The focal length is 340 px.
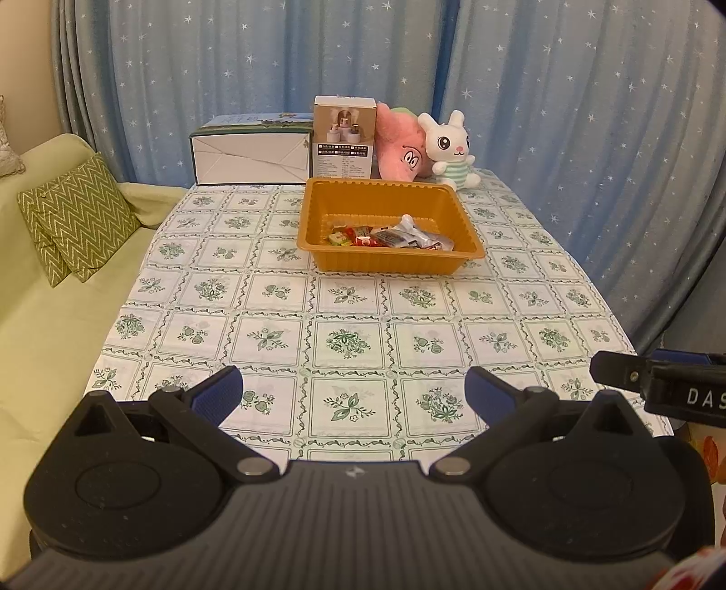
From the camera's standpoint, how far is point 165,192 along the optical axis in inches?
42.29

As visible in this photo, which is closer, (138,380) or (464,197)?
(138,380)

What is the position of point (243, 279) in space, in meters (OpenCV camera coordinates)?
(-0.164, -0.011, 0.484)

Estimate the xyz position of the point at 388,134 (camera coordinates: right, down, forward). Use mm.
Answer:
(76, -338, 693)

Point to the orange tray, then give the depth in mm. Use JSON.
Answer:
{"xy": [386, 261], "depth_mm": 487}

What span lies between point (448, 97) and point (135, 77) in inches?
44.20

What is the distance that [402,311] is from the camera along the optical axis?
0.459m

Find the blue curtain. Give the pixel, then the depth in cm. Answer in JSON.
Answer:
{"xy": [567, 114], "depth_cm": 76.1}

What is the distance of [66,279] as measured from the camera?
897 mm

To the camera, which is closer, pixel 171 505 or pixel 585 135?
pixel 171 505

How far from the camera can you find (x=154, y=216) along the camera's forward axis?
1131mm

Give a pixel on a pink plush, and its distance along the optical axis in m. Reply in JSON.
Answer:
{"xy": [402, 148], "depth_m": 0.707}

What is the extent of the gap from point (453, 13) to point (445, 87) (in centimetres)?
21.8

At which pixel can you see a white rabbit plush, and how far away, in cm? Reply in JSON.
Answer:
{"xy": [449, 148], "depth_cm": 67.2}

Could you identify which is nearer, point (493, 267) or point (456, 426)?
point (456, 426)

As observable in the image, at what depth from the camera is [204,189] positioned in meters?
0.683

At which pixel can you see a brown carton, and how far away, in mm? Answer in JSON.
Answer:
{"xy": [344, 139], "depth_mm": 679}

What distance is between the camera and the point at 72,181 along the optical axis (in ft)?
2.826

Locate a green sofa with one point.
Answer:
(55, 318)

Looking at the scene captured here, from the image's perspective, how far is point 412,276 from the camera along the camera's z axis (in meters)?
0.515

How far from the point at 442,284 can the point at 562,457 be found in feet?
1.517

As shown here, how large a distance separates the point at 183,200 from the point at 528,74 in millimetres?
962

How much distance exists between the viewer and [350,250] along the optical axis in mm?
450
